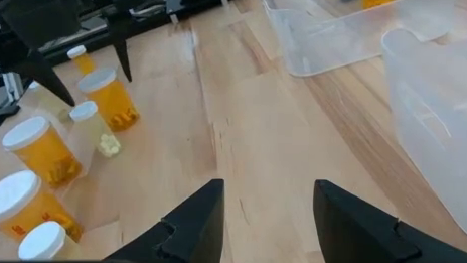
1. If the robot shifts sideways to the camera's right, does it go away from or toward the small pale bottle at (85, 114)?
away from
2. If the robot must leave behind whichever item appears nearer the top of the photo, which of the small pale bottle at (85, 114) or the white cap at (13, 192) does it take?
the white cap
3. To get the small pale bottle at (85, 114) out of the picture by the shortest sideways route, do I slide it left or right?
left
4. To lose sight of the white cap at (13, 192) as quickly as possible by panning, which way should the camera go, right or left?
right
